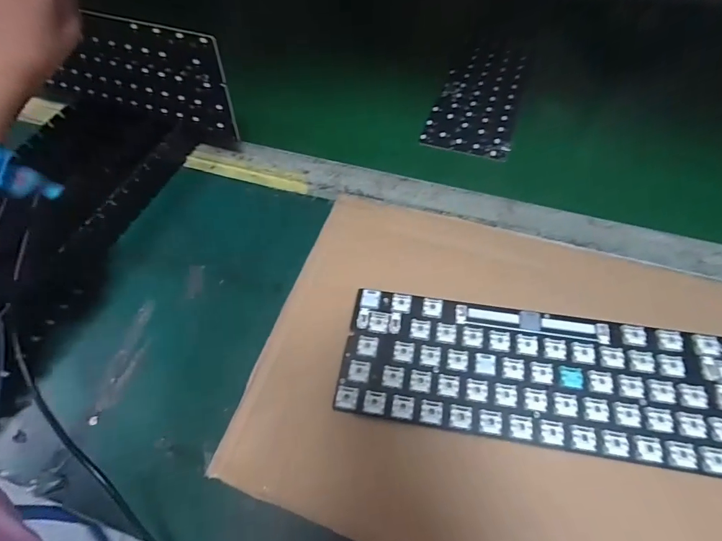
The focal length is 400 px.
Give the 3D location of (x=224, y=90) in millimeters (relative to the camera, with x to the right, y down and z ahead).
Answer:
(-121, -160, 364)

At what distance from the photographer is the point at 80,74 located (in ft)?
1.392

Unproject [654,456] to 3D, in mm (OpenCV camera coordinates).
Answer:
(179, 114, 237)

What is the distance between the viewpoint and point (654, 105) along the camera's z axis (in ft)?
2.918

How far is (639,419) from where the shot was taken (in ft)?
0.815

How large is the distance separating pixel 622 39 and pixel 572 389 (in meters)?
0.999

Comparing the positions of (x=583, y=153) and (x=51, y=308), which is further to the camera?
(x=583, y=153)

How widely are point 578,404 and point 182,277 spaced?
1.067 ft

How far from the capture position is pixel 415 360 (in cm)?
28.1

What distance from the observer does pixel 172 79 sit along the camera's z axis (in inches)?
14.92

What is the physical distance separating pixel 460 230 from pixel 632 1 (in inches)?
36.15

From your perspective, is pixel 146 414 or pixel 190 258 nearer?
pixel 146 414

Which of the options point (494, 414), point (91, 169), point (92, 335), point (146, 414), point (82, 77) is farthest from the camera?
point (82, 77)

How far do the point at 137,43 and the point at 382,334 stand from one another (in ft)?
1.100

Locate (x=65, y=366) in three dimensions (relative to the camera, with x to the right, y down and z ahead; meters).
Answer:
(-0.228, 0.074, 0.318)

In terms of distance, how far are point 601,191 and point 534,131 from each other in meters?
0.270

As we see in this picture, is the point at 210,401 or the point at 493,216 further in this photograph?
the point at 493,216

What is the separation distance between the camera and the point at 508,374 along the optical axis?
270 mm

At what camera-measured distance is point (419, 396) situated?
0.269 m

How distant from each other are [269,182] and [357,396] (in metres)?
0.240

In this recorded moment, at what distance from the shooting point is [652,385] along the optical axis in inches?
10.22

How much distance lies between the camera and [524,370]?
270 millimetres

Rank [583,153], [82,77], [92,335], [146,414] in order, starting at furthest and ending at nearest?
[583,153] → [82,77] → [92,335] → [146,414]
